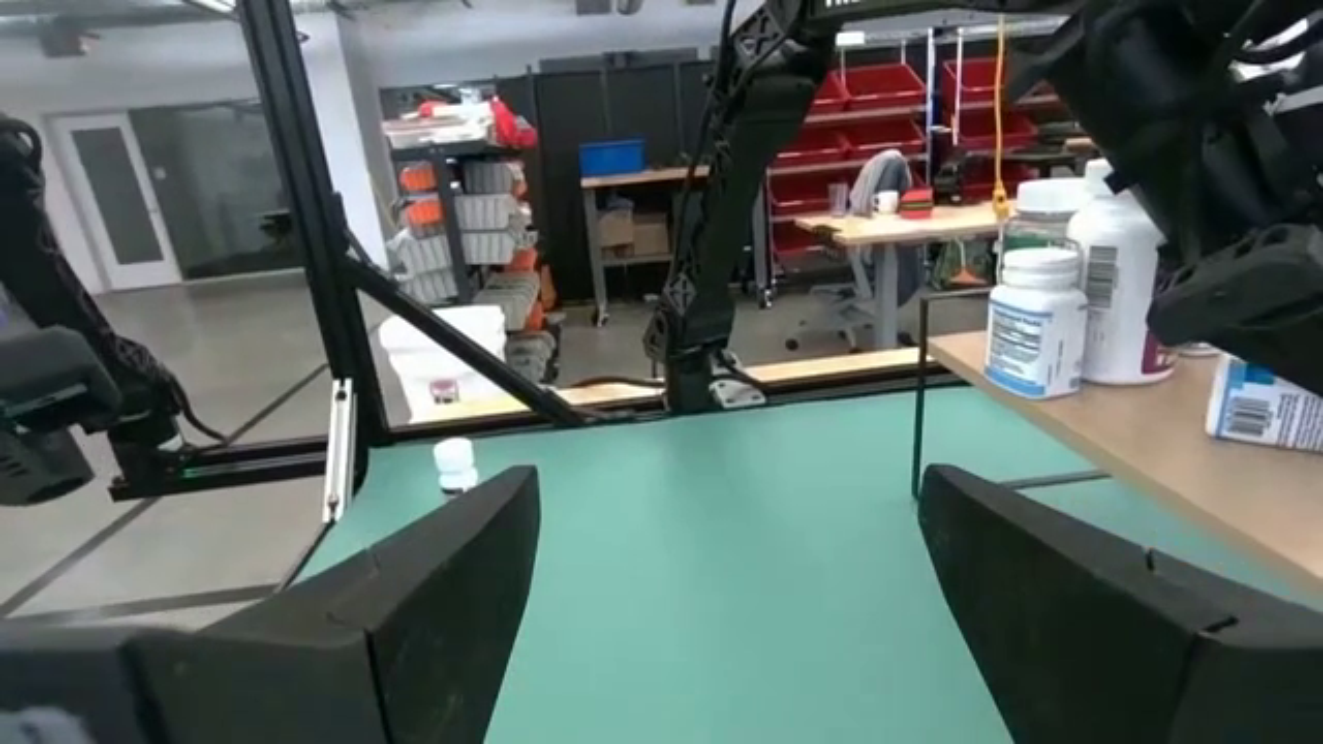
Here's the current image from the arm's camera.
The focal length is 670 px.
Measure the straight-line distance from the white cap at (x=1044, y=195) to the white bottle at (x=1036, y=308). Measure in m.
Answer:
0.108 m
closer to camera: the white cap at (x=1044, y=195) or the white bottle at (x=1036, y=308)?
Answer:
the white bottle
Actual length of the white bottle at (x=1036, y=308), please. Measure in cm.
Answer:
8.7 cm
